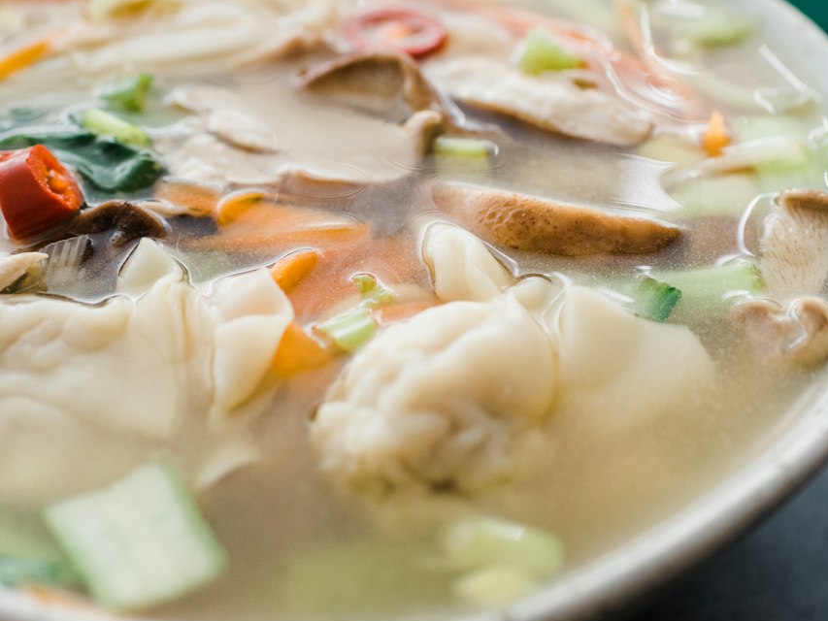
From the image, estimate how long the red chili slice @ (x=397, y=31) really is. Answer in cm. I'd say 2.0 centimeters.
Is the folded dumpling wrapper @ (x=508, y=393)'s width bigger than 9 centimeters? No.
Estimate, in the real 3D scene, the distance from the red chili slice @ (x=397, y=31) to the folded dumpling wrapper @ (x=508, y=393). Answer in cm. Looks like 11.2 centimeters.
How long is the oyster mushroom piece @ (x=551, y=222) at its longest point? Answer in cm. Around 4.1 centimeters, longest side.
